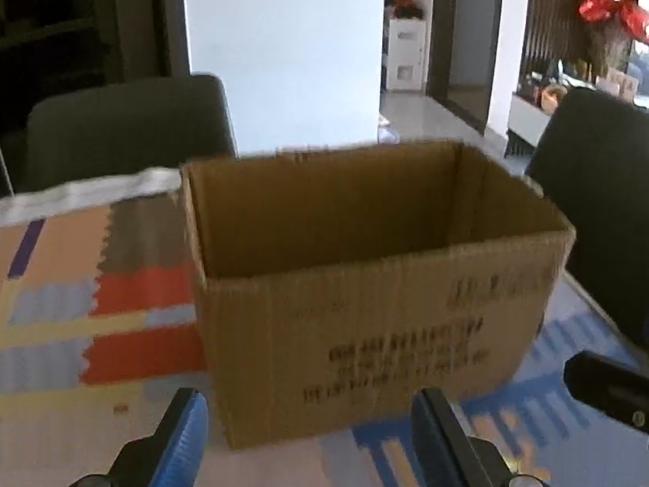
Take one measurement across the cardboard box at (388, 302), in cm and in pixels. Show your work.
Actual size ≈ 20.0 cm
Edge pixels: (369, 146), (402, 412)
Size in the image = sqrt((402 - 369)^2 + (412 - 146)^2) = 268 px
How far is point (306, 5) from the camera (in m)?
1.218
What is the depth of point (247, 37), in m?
1.242
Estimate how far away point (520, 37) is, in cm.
212.7
